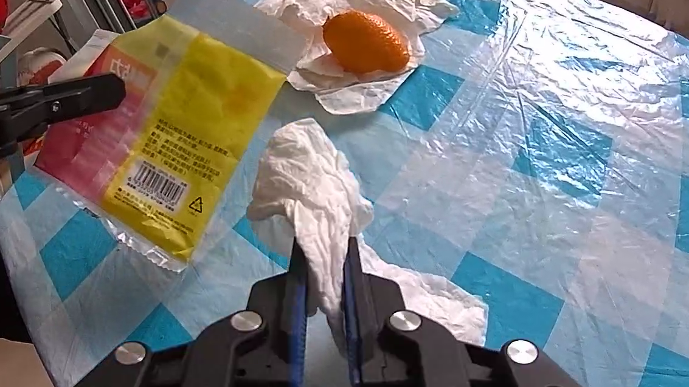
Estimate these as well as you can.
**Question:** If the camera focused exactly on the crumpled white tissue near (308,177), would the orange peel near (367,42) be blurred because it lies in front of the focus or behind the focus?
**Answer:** behind the focus

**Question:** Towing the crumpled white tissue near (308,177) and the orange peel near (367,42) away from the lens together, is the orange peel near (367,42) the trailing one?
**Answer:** no

